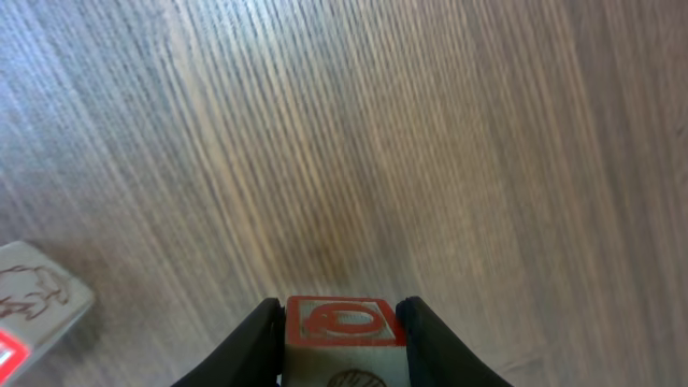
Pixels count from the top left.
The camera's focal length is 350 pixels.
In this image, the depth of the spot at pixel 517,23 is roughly 12 centimeters.
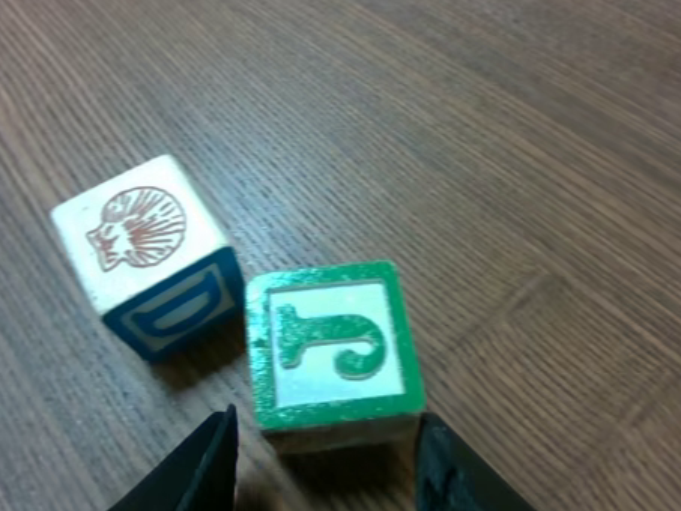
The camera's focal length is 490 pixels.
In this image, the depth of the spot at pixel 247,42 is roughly 18 centimeters.
